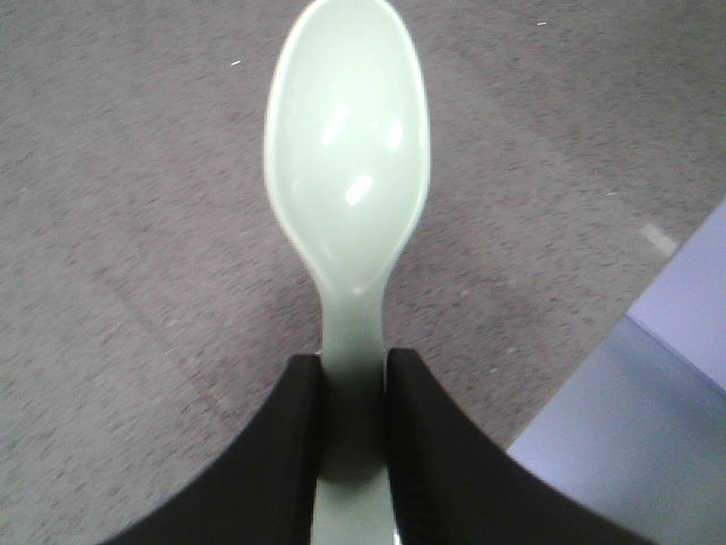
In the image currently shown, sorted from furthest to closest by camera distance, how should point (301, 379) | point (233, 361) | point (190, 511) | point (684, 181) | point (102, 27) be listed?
point (102, 27), point (684, 181), point (233, 361), point (301, 379), point (190, 511)

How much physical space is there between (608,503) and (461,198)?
0.943m

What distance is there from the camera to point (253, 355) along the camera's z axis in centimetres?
39.6

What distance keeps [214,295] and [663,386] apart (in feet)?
3.674

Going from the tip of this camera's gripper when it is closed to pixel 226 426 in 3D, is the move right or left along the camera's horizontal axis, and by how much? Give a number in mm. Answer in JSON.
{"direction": "left", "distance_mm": 85}

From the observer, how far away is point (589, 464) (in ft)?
3.720

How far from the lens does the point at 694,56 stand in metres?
0.515

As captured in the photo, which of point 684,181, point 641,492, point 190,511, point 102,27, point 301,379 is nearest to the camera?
point 190,511

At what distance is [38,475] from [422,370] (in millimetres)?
361

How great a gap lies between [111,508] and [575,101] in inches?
18.63

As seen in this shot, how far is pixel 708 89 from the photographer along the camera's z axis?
50.0cm

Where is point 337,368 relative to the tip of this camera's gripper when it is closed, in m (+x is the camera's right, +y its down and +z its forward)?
(-0.003, -0.006, -0.009)

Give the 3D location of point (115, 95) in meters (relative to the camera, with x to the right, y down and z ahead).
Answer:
(-0.202, -0.130, 0.484)

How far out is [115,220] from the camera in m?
0.432

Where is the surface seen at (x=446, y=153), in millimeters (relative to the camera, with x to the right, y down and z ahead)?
(79, -78, 470)

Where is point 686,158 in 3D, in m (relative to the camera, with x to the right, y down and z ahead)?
(0.278, -0.074, 0.471)

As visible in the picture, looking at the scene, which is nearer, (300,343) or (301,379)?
(301,379)

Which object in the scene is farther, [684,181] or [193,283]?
[684,181]

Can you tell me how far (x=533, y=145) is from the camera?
1.555ft

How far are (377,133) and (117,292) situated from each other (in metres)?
0.354

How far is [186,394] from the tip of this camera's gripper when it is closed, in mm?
297

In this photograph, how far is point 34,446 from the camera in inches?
14.65

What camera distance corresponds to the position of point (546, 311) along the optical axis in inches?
16.42

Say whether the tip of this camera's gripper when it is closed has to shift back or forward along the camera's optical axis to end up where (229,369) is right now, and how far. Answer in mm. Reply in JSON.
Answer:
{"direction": "forward", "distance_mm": 272}

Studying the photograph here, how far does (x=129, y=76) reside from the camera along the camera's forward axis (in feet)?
1.621

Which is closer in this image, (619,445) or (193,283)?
(193,283)

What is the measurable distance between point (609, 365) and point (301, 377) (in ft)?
4.154
